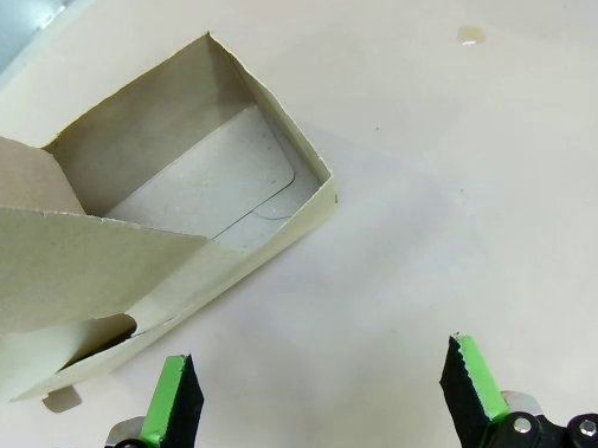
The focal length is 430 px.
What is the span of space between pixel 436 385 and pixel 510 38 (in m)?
0.22

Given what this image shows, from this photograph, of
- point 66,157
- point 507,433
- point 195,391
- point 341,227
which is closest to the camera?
point 507,433

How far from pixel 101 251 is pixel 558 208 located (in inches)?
9.44

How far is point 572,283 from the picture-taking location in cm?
21.8

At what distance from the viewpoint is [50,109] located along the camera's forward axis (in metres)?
0.28

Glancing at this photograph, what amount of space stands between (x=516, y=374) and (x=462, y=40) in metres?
0.21

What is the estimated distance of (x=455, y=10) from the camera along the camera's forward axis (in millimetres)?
247

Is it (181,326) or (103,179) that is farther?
(181,326)

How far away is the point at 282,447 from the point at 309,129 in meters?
0.19

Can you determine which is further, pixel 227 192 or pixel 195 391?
pixel 227 192

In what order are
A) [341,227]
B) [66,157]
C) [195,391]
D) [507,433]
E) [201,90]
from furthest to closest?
[341,227] > [201,90] > [66,157] > [195,391] > [507,433]

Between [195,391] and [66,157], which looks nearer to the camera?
[195,391]

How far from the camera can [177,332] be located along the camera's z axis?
24.7 cm

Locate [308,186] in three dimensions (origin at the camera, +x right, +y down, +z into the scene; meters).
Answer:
(0.005, -0.022, 0.246)

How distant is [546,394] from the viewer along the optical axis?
0.21m

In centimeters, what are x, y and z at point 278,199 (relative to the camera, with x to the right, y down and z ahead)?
(-1.2, -1.4, 24.8)

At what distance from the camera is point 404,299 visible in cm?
23.2

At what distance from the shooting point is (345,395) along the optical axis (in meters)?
0.23

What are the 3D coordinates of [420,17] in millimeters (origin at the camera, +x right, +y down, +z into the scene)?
(79, -135, 249)

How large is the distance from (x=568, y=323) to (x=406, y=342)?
10.2 centimetres

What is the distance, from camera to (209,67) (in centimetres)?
19.4

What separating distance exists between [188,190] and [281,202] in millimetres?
58

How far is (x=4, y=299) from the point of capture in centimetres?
8.4
